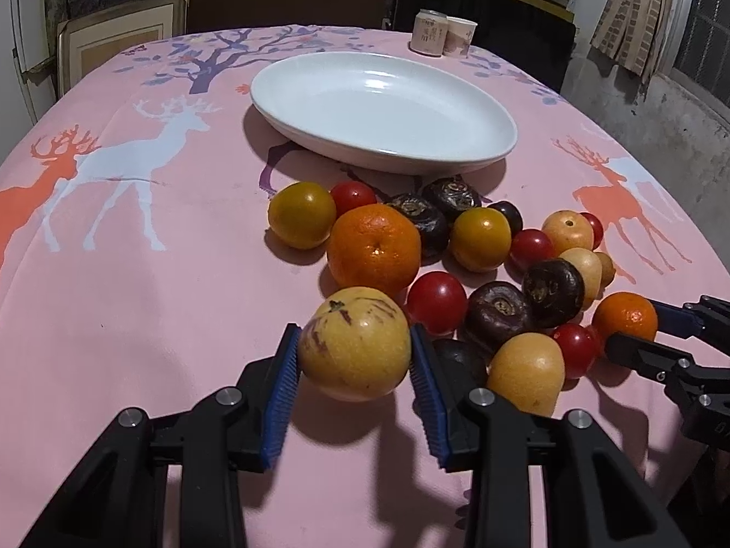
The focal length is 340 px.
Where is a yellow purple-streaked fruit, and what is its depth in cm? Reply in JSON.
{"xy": [354, 361], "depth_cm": 9.5}
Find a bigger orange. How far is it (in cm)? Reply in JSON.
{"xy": [374, 246], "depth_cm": 15.3}
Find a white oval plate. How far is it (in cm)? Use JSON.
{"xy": [468, 159], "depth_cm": 21.9}
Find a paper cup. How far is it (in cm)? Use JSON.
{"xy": [460, 36], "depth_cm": 54.7}
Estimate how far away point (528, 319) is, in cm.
15.6
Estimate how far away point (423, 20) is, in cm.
51.6
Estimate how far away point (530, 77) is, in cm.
56.5
